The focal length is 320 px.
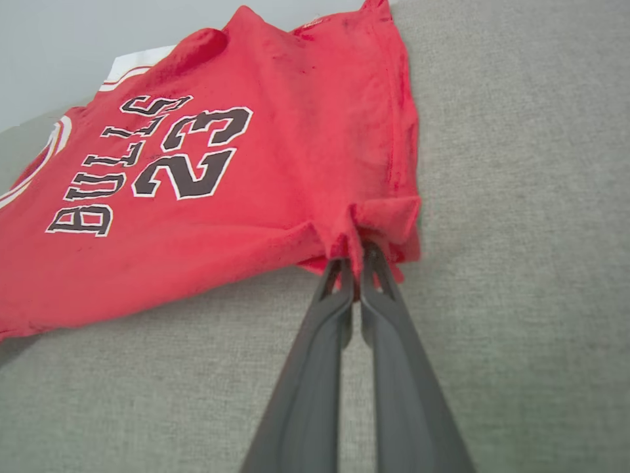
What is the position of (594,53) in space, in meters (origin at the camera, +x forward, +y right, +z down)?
(0.169, 0.170, -0.112)

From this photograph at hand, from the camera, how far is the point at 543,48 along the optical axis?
0.185 m

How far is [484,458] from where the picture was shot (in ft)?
0.346

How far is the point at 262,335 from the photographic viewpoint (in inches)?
6.19

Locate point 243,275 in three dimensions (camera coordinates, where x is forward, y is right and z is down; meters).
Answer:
(0.160, -0.034, 0.019)

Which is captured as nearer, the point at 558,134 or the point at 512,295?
the point at 512,295

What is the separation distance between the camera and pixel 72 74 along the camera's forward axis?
630 mm

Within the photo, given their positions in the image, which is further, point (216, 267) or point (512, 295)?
point (216, 267)

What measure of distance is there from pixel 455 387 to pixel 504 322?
0.107ft

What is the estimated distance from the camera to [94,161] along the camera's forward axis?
300mm

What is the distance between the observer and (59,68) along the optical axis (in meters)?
0.623

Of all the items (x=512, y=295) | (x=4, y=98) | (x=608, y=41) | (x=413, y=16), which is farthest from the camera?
(x=4, y=98)

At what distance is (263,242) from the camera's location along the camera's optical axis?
15.4 centimetres

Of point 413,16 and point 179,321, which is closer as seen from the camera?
point 179,321

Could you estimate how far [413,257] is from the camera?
13.5cm

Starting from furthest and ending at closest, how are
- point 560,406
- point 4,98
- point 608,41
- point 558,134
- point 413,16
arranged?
point 4,98 > point 413,16 > point 608,41 > point 558,134 > point 560,406

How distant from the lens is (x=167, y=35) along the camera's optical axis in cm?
53.3

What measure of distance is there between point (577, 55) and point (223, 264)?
24.0cm

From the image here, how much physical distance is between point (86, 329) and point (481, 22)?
13.45 inches

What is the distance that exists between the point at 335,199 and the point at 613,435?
138mm

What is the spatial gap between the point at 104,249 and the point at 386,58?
231mm

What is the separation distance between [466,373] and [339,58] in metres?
0.232

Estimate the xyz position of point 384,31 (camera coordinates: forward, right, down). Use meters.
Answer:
(0.244, 0.055, -0.162)
